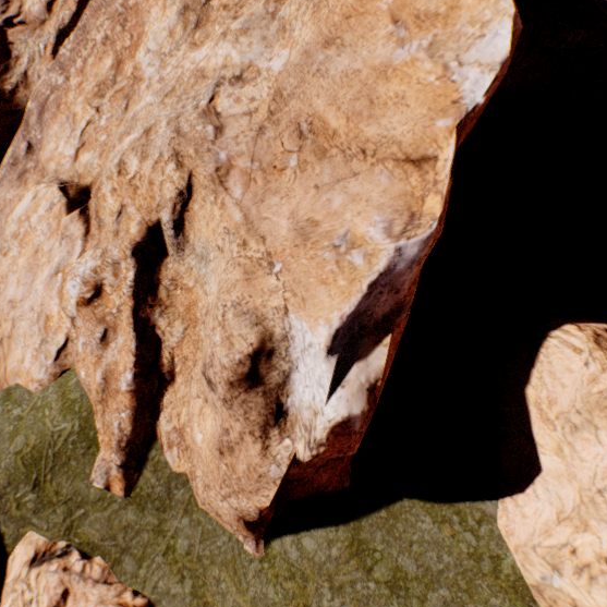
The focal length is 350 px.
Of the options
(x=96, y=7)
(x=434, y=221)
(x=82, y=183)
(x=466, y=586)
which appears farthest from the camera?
(x=96, y=7)

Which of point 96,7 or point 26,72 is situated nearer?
point 96,7

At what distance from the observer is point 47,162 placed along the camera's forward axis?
2623cm

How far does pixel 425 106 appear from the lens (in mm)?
13424

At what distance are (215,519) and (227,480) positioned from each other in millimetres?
2998

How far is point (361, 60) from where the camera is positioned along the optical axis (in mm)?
15528

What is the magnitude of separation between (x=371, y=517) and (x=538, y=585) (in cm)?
565

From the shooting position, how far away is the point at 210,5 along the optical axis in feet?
75.8

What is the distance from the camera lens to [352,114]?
15.2m

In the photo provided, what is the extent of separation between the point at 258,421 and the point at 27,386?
50.2ft

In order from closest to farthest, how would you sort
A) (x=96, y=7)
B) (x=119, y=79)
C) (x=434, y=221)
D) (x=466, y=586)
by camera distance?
(x=434, y=221) < (x=466, y=586) < (x=119, y=79) < (x=96, y=7)

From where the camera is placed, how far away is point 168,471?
53.8 feet

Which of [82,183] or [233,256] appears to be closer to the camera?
[233,256]

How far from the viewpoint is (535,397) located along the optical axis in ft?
46.1

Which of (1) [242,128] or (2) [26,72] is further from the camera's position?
(2) [26,72]

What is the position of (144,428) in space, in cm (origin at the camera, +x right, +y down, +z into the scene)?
(-773, 604, 1677)

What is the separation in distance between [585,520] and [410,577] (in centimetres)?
622

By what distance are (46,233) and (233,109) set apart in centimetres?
1474

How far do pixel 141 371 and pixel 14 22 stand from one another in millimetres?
49234

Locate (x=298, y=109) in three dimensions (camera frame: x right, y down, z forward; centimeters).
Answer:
(-30, -937, 1648)

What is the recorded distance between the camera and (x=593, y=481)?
12253mm

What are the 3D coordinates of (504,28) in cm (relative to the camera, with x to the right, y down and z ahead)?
(746, -1027, 1300)

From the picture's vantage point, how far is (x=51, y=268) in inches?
810
